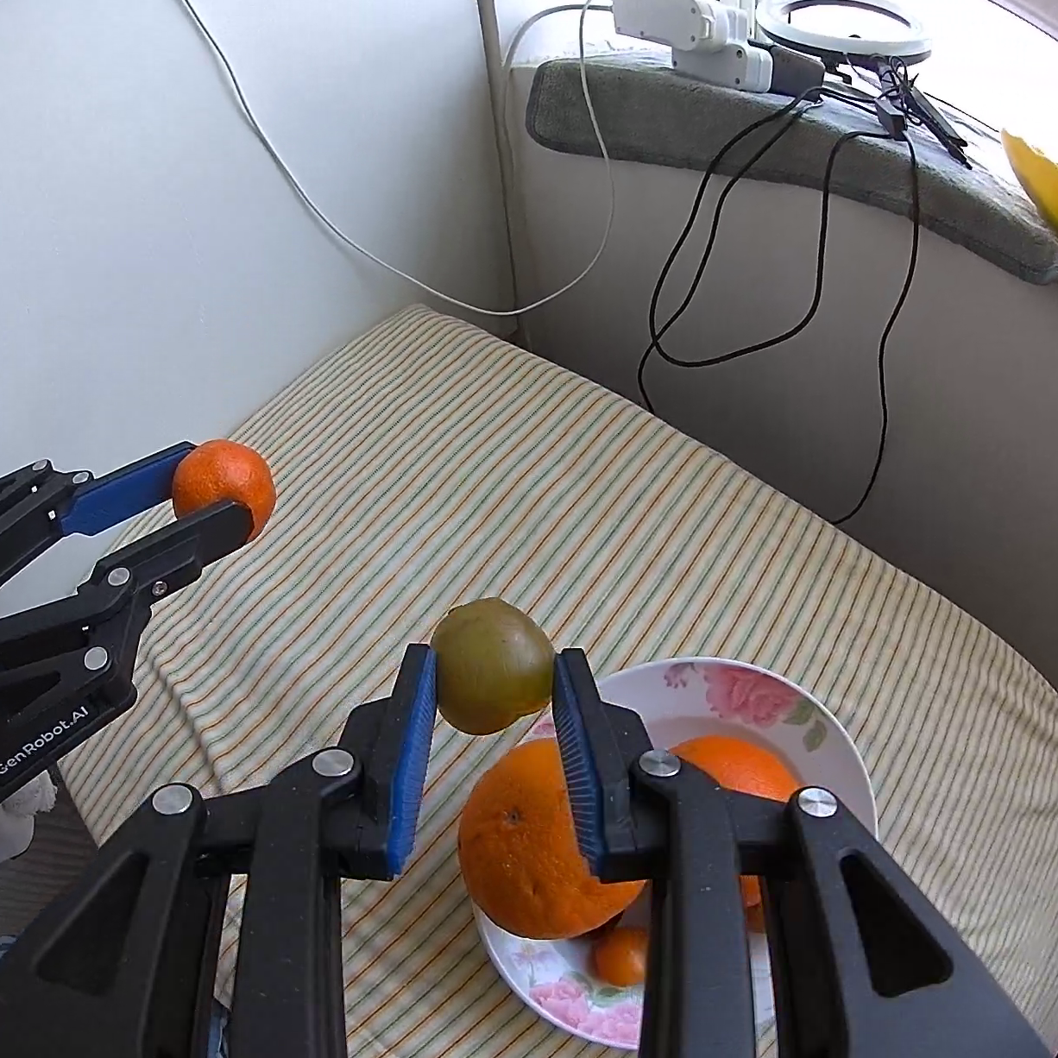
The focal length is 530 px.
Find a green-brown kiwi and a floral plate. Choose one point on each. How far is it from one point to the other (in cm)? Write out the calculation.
Green-brown kiwi: pixel (494, 678), depth ≈ 11.7 cm
Floral plate: pixel (829, 743), depth ≈ 18.7 cm
Difference in the image plane ≈ 16.4 cm
Depth difference = 18.7 - 11.7 = 7.0 cm
Straight-line distance = sqrt(difference in the image plane^2 + depth difference^2) = sqrt(16.4^2 + 7.0^2) = 17.8 cm
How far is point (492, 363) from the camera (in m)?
0.38
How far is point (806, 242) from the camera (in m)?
0.27
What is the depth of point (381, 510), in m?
0.32
